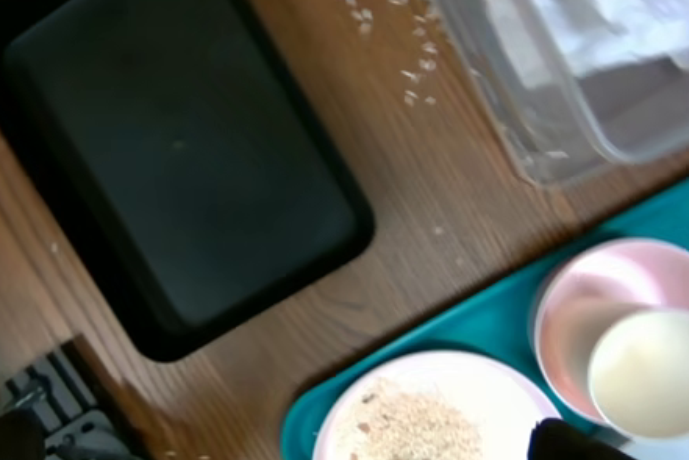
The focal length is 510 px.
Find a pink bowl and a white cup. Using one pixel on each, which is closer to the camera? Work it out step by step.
Pink bowl: pixel (631, 274), depth ~ 32.1 cm
White cup: pixel (663, 368), depth ~ 29.0 cm
Compare the depths: 29.0 < 32.1
Closer: white cup
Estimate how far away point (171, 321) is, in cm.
38.7
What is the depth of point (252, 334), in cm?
38.4
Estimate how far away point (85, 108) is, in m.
0.371
